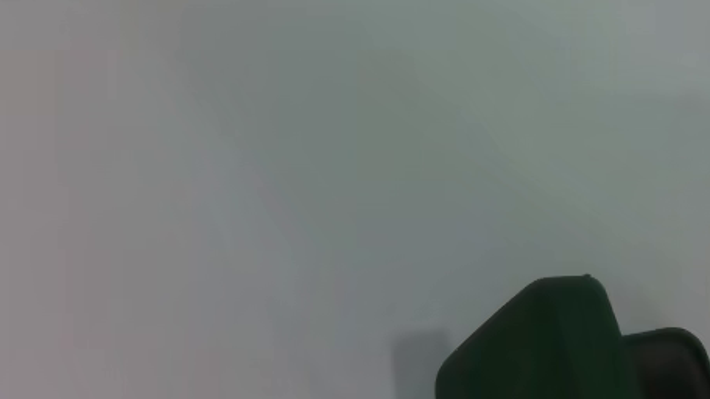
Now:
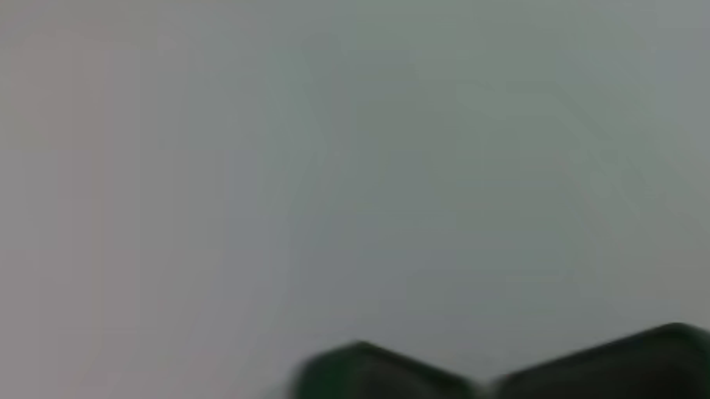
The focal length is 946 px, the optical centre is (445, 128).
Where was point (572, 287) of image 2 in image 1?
[480, 277]
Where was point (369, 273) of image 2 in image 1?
[297, 234]
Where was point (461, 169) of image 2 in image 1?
[397, 157]
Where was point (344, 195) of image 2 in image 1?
[285, 161]
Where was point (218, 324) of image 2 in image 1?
[145, 256]
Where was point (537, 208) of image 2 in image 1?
[461, 203]
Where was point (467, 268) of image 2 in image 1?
[389, 245]
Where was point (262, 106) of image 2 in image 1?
[220, 68]
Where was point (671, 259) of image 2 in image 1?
[572, 267]
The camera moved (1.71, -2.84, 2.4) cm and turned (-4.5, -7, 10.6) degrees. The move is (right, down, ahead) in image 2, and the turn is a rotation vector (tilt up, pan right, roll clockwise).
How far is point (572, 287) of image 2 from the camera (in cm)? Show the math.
In image 1: (480, 277)
Lens distortion: small
Without the rotation = (480, 277) rotated by (4.5, 7, -10.6) degrees = (616, 184)
Parallax in y = 184 - 287 = -103 px
Pixels from centre = 184 - 128 = 56 px
Depth = (focal length * move down - pixels from centre * move ahead) / parallax = (946 * (-2.84) - 56 * 2.4) / (-103) = (-2686.64 - 134.4) / (-103) = -2821.04 / (-103) = 27.4 cm
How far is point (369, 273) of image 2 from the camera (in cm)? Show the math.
In image 1: (297, 234)
Lens distortion: small
Without the rotation = (297, 234) rotated by (4.5, 7, -10.6) degrees = (429, 173)
Parallax in y = 173 - 273 = -100 px
Pixels from centre = 173 - 128 = 45 px
Depth = (focal length * move down - pixels from centre * move ahead) / parallax = (946 * (-2.84) - 45 * 2.4) / (-100) = (-2686.64 - 108) / (-100) = -2794.64 / (-100) = 27.9 cm
